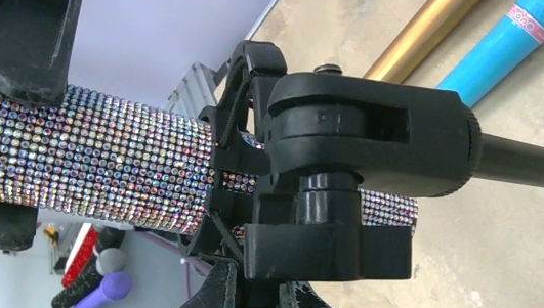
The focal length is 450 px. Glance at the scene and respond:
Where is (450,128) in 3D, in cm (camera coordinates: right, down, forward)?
(4.6, -0.6, 11.6)

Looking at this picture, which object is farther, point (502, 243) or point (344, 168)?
point (502, 243)

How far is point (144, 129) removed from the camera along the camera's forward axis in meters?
0.131

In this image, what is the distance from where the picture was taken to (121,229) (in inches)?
31.98

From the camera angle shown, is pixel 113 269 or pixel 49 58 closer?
pixel 49 58

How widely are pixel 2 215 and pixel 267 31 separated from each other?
0.570 metres

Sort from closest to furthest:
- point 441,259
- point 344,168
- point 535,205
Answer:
point 344,168, point 535,205, point 441,259

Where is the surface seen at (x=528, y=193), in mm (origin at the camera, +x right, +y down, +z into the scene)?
(194, 30, 336)

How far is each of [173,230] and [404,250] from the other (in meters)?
0.076

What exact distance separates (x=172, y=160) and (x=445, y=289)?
308 mm

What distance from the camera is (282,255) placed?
0.097 m

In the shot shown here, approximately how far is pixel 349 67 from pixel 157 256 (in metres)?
0.439

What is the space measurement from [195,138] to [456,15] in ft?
1.113

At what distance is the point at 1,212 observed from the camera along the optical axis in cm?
12.2

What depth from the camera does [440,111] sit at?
0.116 metres

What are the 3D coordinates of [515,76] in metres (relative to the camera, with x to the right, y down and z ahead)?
(0.198, -0.063, 0.367)

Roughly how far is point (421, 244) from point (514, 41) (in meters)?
0.178

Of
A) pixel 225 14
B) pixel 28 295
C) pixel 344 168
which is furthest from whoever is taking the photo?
pixel 28 295

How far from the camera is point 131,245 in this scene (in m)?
0.801

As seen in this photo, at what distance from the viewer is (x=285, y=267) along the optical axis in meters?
0.096

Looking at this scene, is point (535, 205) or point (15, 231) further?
point (535, 205)

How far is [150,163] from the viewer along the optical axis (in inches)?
5.09

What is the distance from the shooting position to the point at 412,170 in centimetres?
10.9
